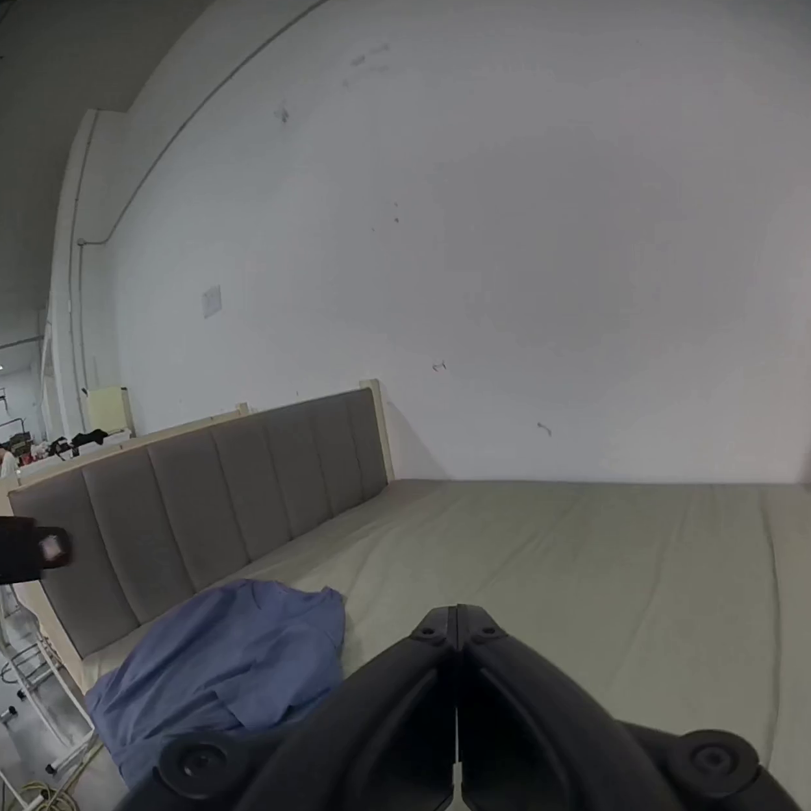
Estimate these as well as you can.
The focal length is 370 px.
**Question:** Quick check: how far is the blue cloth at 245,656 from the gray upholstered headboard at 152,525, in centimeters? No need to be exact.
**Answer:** 37

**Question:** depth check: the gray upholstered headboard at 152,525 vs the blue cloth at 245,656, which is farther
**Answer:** gray upholstered headboard

